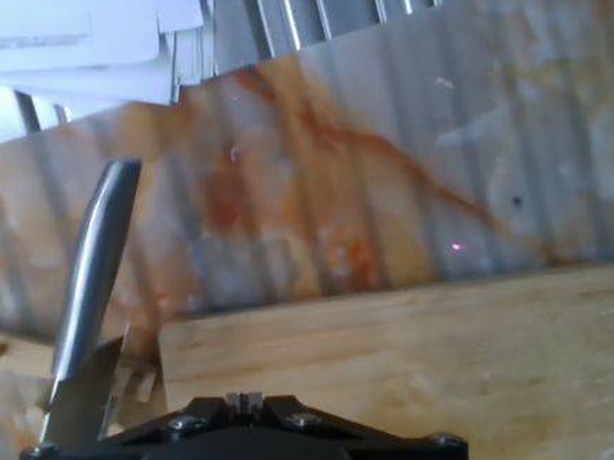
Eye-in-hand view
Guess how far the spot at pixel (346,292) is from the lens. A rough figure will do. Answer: approx. 441 mm
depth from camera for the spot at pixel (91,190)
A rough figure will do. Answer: approx. 408 mm
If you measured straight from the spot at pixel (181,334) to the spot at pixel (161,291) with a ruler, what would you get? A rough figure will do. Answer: approx. 34 mm
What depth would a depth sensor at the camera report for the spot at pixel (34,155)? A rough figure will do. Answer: approx. 400 mm
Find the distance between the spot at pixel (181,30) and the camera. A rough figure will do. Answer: approx. 409 mm
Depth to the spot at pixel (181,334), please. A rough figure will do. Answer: approx. 407 mm
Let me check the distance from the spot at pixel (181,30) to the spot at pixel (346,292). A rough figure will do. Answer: approx. 208 mm
